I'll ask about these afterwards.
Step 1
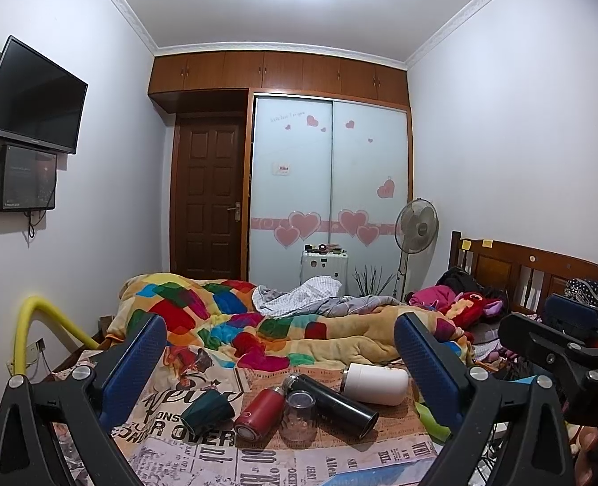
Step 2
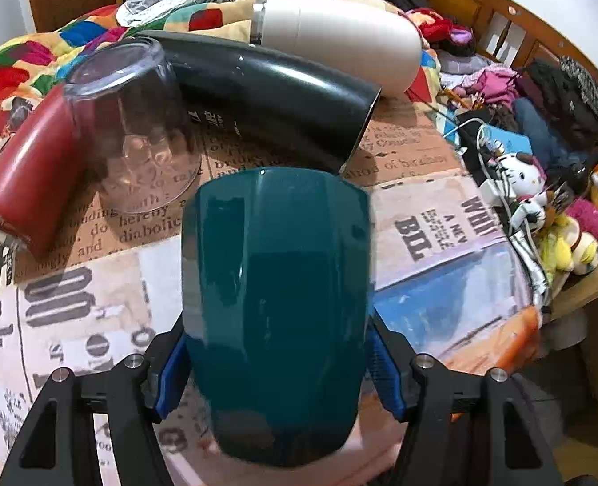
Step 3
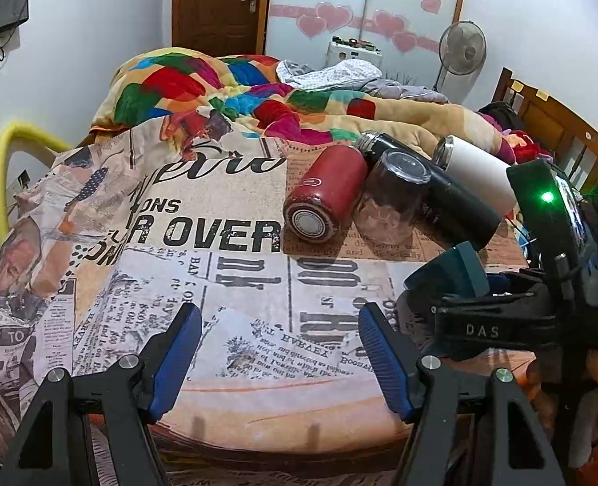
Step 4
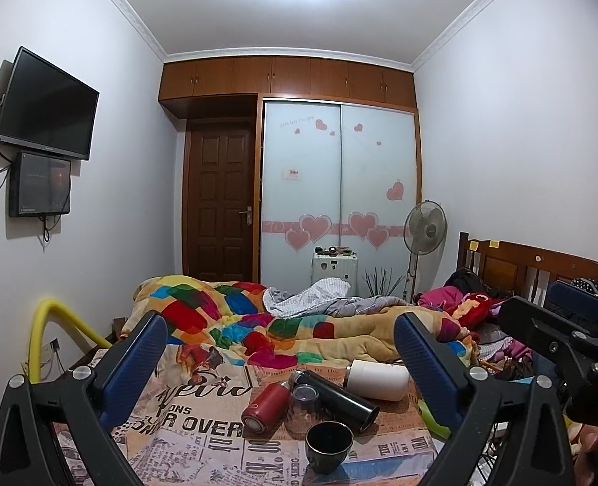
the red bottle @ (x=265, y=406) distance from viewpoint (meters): 0.44
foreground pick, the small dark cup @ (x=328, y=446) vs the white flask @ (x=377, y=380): small dark cup
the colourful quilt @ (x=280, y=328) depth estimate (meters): 1.04
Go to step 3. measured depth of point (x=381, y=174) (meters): 0.25
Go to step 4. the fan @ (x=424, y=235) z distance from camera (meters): 1.93
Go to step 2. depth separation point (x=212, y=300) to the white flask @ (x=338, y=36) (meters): 0.09
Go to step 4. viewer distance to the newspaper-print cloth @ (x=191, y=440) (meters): 0.38
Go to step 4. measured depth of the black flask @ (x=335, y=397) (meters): 0.47
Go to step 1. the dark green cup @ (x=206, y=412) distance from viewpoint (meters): 0.40
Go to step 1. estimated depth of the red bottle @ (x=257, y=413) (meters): 0.41
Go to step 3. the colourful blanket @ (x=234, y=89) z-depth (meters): 0.76
